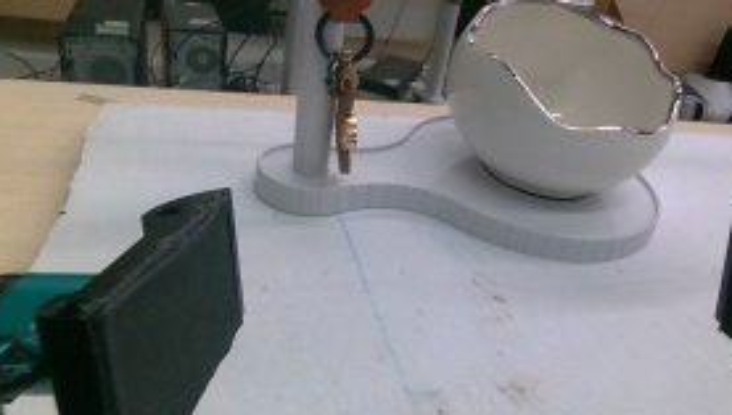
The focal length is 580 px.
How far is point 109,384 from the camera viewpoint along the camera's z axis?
6.3cm

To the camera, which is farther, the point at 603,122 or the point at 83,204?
the point at 603,122

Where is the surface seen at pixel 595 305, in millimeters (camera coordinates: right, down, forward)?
(114, 48, 274)

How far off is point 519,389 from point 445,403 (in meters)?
0.03

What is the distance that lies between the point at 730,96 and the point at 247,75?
195.8 centimetres

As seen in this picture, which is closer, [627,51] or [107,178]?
[107,178]

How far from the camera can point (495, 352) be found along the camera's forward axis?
238 millimetres

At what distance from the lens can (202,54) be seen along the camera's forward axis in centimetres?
161.6

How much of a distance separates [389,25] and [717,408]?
195.3cm

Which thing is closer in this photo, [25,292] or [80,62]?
[25,292]

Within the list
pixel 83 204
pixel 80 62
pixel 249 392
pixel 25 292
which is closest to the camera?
pixel 25 292

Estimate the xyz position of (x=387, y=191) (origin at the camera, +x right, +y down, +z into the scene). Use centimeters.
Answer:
(1.3, -0.9, 32.1)

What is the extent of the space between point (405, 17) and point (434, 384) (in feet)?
6.54

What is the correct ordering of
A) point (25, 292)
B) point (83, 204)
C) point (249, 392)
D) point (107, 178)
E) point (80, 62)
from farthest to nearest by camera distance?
point (80, 62) → point (107, 178) → point (83, 204) → point (249, 392) → point (25, 292)

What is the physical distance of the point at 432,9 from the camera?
2.07 metres

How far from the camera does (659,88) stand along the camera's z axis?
0.33 metres

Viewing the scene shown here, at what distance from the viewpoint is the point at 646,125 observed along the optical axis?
1.071 feet

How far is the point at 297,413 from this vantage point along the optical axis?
0.663 feet

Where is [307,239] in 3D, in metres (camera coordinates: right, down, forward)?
(-0.028, 0.016, 0.291)

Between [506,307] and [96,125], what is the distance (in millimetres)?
267

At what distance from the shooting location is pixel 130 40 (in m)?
1.39

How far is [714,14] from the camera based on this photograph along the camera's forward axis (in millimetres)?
3054

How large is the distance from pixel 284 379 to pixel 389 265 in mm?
86
